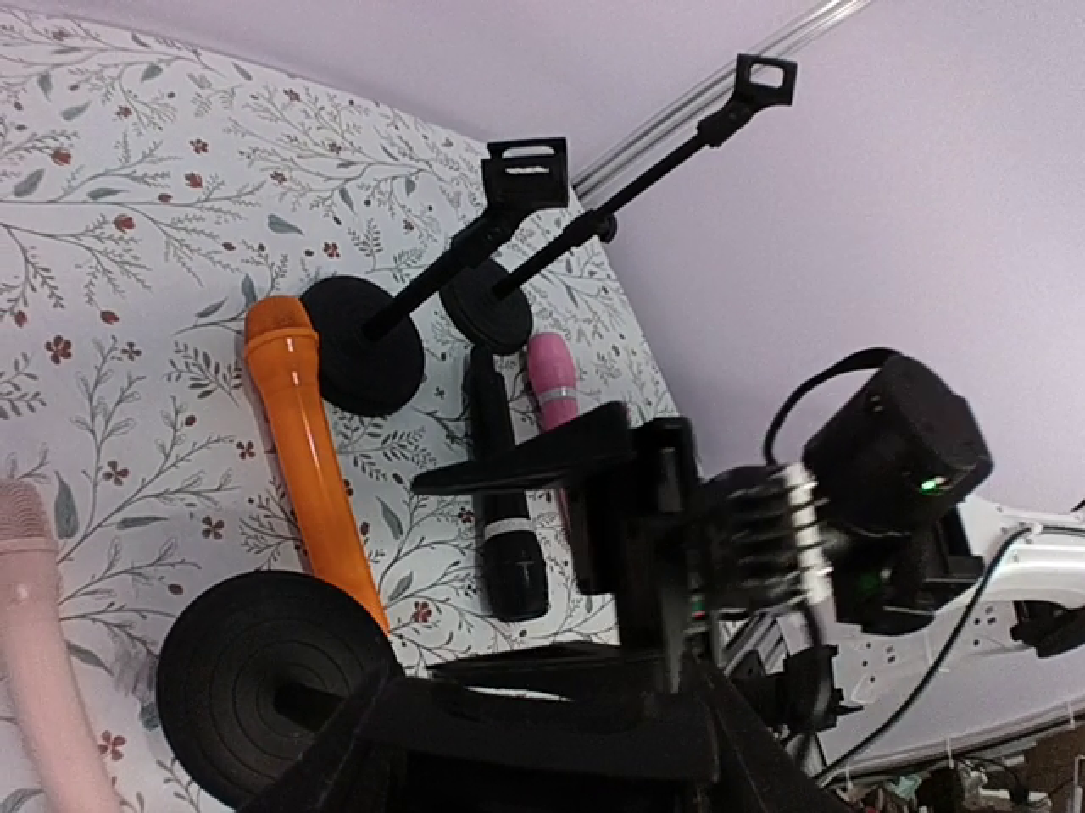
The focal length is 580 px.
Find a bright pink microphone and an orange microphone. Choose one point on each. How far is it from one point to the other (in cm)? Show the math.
Bright pink microphone: at (551, 368), depth ≈ 53.4 cm
Orange microphone: at (280, 337), depth ≈ 31.7 cm
Offset across the image ≈ 16.5 cm
Depth offset = 53.4 − 31.7 = 21.7 cm
Total distance = √(offset across the image² + depth offset²) = √(16.5² + 21.7²) = 27.3 cm
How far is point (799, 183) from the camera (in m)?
0.715
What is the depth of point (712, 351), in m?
0.807
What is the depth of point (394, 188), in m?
0.532
